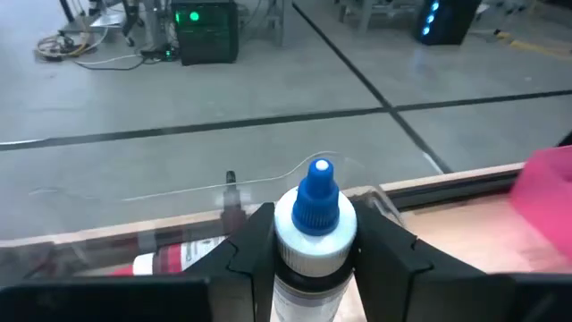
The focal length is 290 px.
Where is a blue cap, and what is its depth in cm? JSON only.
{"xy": [315, 219], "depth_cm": 8.4}
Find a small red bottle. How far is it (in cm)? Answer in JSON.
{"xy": [174, 259], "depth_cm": 23.5}
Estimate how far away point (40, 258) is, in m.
0.244
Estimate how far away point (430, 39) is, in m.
3.369
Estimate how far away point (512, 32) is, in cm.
375.4
